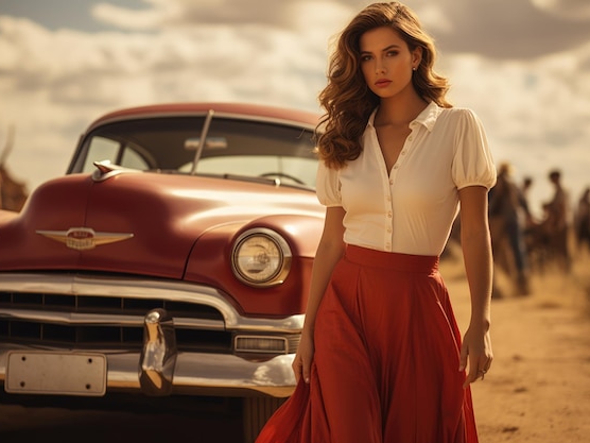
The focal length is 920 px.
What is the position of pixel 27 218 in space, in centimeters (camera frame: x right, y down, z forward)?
(-119, -1, 404)

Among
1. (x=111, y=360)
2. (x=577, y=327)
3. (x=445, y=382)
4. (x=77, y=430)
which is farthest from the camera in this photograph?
(x=577, y=327)

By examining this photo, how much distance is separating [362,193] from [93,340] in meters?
1.65

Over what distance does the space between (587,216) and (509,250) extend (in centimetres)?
400

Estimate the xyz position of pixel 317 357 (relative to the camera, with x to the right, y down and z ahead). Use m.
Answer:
(0.06, 0.38, 2.54)

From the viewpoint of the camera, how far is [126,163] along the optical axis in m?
5.12

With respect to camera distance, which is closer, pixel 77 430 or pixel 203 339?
pixel 203 339

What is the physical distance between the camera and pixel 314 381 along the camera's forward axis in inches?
101

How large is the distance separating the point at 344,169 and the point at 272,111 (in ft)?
8.22

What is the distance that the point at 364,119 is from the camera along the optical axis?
2.70 meters

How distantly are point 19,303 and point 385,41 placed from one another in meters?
2.07

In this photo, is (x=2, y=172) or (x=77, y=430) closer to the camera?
(x=77, y=430)

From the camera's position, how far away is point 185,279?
365 centimetres

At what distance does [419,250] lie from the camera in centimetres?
252

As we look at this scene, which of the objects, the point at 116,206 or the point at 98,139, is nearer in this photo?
the point at 116,206

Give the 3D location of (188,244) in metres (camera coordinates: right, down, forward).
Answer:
(-0.43, 0.10, 3.73)

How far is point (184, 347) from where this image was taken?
3598mm

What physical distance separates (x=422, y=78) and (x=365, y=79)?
167mm

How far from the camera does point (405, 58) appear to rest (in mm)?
2598

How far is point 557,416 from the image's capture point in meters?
4.95

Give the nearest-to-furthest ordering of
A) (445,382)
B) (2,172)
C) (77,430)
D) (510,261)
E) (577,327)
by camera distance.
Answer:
(445,382) < (77,430) < (577,327) < (510,261) < (2,172)

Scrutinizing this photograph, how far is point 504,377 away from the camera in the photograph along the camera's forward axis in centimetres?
634

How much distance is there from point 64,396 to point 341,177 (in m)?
1.72
